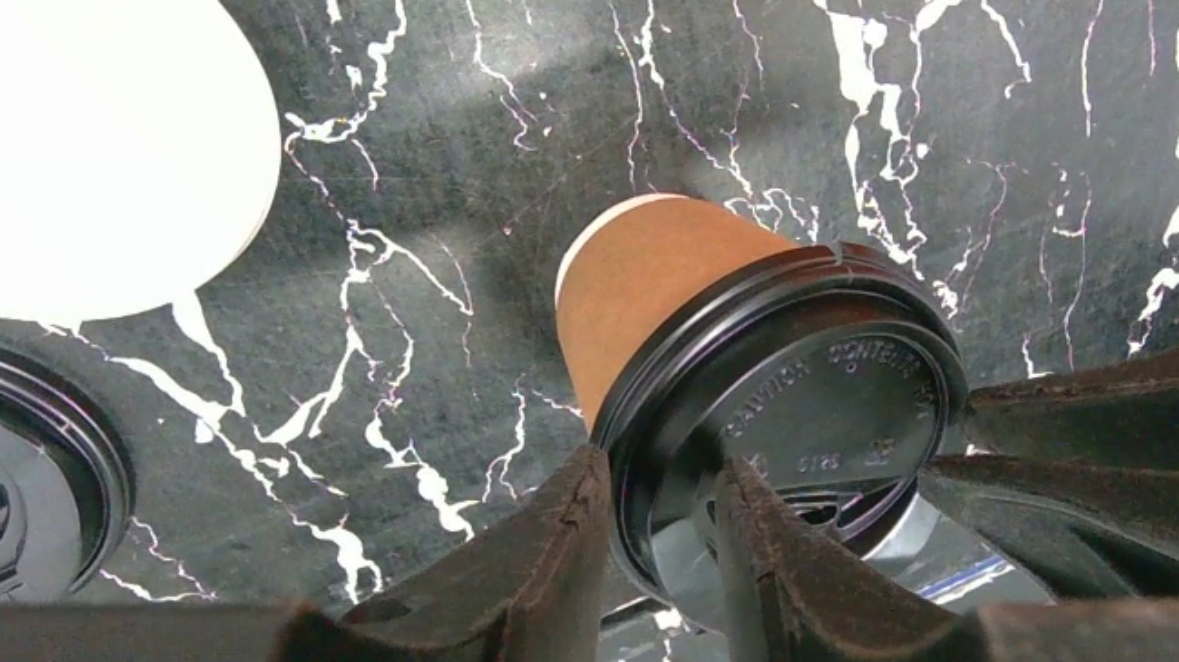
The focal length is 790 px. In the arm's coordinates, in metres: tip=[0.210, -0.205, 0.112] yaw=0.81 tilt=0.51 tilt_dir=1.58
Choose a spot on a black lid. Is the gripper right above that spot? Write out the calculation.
Black lid: pixel (795, 376)
Spot straight below the gripper: (659, 459)
Offset right in the picture ≈ 0.024 m
Offset up in the picture ≈ 0.016 m
Picture right, in the arm's axes = (cos(yaw), sin(yaw)) = (cos(0.81), sin(0.81)) = (0.689, 0.724)
Picture up, in the arm's axes = (-sin(yaw), cos(yaw)) = (-0.724, 0.689)
Move = offset right × picture right + offset up × picture up = 0.024 × (0.689, 0.724) + 0.016 × (-0.724, 0.689) = (0.005, 0.028) m
New position = tip + move = (0.210, -0.205) + (0.005, 0.028) = (0.215, -0.177) m
Distance to move = √(0.005² + 0.028²) = 0.028 m
Lined up (within 0.02 m)? 0.028 ≥ 0.02, so no
